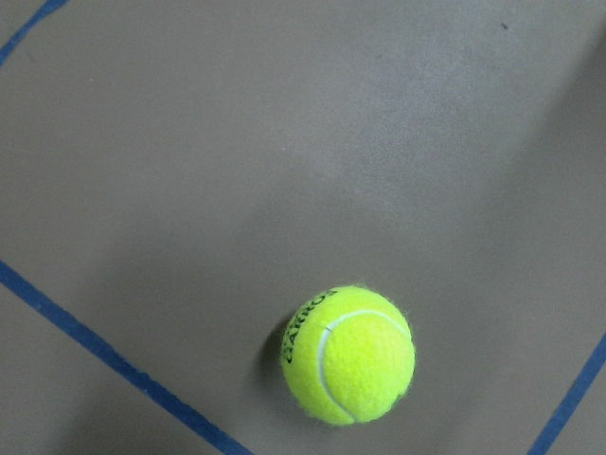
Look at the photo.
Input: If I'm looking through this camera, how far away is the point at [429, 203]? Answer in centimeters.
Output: 26.9 cm
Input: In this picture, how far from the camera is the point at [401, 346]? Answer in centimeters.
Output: 20.5 cm
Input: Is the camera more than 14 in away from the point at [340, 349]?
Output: Nope
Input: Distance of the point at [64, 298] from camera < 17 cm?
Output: Nope
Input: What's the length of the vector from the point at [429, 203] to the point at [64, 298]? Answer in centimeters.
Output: 22.1 cm
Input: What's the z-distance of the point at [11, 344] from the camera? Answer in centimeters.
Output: 24.6 cm
